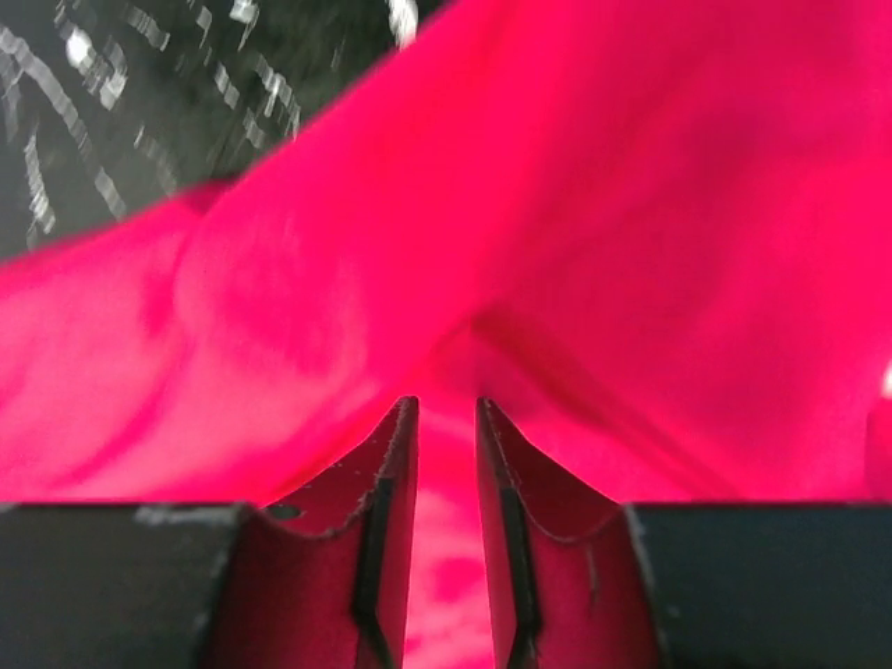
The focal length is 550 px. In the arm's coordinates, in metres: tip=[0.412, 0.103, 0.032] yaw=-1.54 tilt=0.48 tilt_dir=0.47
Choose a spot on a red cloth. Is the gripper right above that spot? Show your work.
Red cloth: pixel (602, 216)
Where the gripper would land: (451, 395)
Gap right in the picture ≈ 0.037 m
Gap up in the picture ≈ 0.052 m
Picture right, in the arm's axes = (cos(yaw), sin(yaw)) = (cos(-1.54), sin(-1.54)) = (0.031, -1.000)
Picture up, in the arm's axes = (-sin(yaw), cos(yaw)) = (1.000, 0.031)
Move = gap right × picture right + gap up × picture up = 0.037 × (0.031, -1.000) + 0.052 × (1.000, 0.031) = (0.053, -0.035) m
Goal = tip + move = (0.412, 0.103) + (0.053, -0.035) = (0.465, 0.068) m
Distance to move = √(0.053² + (-0.035)²) = 0.064 m
Lined up (within 0.02 m)? 0.064 ≥ 0.02, so no
